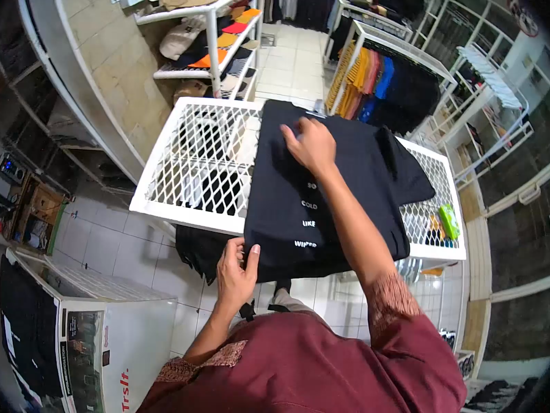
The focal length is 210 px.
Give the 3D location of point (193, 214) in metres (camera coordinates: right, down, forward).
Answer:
(-0.179, 0.018, 0.442)

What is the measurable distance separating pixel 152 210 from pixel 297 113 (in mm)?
457

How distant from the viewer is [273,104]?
0.563 metres

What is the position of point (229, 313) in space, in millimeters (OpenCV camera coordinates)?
(-84, 201, 356)

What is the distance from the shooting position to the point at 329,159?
398mm

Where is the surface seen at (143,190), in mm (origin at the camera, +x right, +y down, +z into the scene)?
(-321, -39, 445)

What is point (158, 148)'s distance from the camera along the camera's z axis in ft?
1.596

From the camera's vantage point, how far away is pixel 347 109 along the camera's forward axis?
1.733 m

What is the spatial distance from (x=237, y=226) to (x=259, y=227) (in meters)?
0.051

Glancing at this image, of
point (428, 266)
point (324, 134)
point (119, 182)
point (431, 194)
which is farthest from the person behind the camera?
point (119, 182)

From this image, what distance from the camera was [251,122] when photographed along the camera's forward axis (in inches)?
21.77

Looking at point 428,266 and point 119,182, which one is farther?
point 119,182

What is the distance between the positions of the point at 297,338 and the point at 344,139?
1.687 ft

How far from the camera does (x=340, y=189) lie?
1.249 ft

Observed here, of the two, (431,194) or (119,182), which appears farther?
(119,182)

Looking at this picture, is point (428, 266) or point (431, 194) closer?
point (431, 194)

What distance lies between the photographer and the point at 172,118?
0.532 meters

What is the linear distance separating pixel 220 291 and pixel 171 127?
1.495 feet

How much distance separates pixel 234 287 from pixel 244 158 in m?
0.305

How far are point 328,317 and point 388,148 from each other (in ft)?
4.162

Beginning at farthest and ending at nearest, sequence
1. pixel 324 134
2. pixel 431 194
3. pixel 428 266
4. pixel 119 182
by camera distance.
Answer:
pixel 119 182, pixel 428 266, pixel 431 194, pixel 324 134

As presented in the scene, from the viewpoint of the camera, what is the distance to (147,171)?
1.518 ft

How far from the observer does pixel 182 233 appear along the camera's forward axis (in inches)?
25.49
